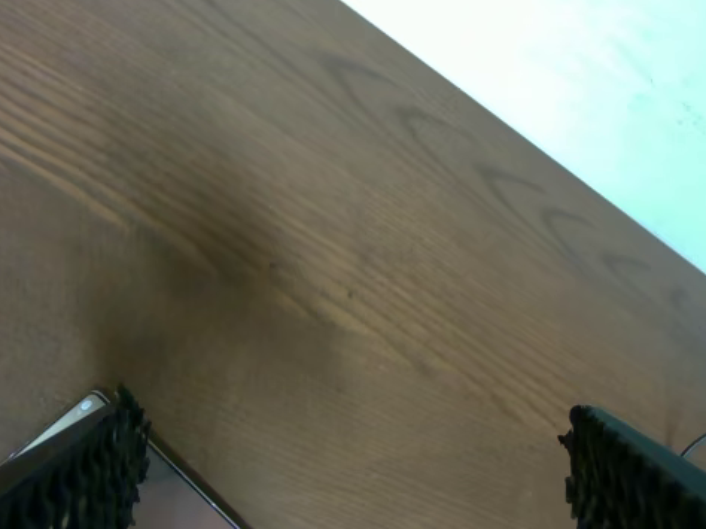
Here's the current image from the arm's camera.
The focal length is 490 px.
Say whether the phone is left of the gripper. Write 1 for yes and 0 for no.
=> 1
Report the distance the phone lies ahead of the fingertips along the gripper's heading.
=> ~10.4 cm
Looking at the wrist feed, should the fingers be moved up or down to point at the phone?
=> Down
